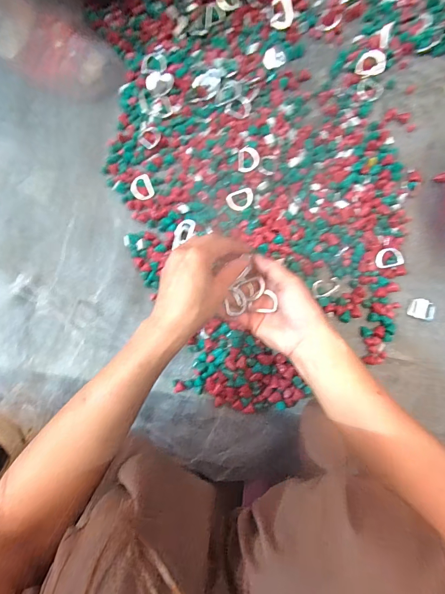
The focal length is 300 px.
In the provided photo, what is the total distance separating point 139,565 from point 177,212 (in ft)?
1.286

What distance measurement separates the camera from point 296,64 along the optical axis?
1.464ft

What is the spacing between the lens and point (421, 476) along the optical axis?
0.789ft

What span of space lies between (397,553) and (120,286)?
41.1 centimetres

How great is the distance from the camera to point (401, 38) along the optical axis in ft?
1.396

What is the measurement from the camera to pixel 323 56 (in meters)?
0.446

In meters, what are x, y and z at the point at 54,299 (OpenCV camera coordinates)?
(-0.235, 0.004, 0.427)

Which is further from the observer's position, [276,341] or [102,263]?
[102,263]

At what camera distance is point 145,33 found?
0.458 meters

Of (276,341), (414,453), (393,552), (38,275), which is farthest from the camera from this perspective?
(38,275)

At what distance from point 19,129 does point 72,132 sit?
0.065 metres

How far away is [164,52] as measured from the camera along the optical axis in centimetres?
44.5

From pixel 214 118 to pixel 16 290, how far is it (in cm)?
37.2

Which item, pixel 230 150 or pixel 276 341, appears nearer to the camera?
pixel 276 341

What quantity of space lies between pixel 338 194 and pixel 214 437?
1.248 feet

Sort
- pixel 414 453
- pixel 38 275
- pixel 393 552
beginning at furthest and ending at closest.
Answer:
pixel 38 275
pixel 414 453
pixel 393 552

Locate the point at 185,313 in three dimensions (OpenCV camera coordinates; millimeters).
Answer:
(-33, 15, 273)

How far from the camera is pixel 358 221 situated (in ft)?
1.377

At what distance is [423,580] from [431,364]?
32.2cm

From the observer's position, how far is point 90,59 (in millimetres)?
444

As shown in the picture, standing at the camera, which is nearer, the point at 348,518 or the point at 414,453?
the point at 348,518

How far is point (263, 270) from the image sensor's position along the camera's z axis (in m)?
0.329

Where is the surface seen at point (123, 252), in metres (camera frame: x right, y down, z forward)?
(-0.146, -0.066, 0.453)
